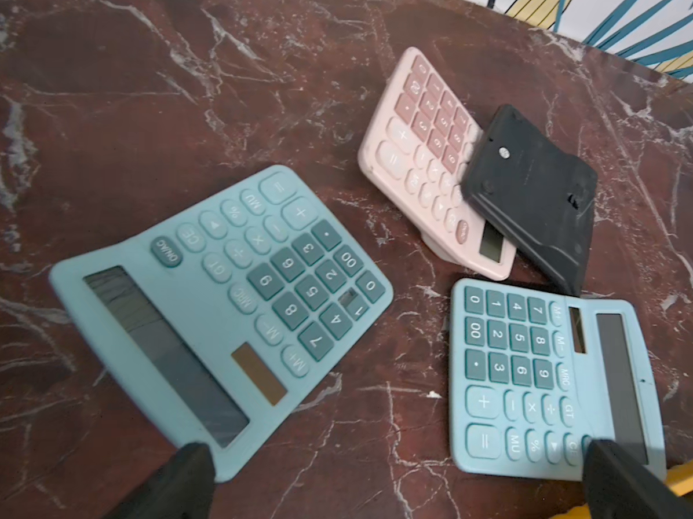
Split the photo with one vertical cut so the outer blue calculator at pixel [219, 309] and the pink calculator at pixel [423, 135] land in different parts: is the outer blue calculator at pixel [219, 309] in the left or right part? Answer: left
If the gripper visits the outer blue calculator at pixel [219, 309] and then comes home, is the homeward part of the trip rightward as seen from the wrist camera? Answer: yes
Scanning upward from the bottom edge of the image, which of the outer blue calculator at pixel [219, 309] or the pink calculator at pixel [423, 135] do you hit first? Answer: the outer blue calculator
